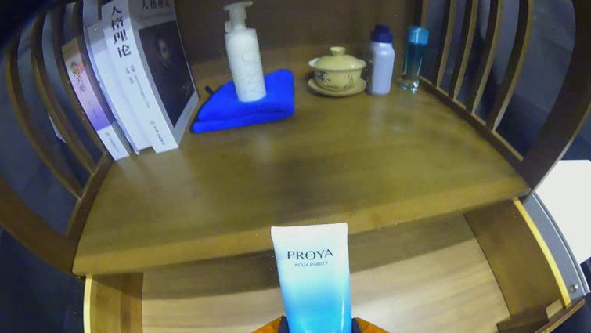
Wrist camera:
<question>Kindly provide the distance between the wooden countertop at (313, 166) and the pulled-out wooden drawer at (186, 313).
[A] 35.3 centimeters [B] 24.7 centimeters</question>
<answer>[B]</answer>
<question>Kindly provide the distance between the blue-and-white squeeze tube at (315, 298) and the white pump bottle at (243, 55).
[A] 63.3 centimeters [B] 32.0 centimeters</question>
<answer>[B]</answer>
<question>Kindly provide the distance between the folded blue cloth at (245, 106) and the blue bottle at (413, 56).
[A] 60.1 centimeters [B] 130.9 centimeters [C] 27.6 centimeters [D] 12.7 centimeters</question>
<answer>[C]</answer>
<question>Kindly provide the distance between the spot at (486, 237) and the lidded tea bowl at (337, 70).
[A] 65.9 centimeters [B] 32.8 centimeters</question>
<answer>[B]</answer>
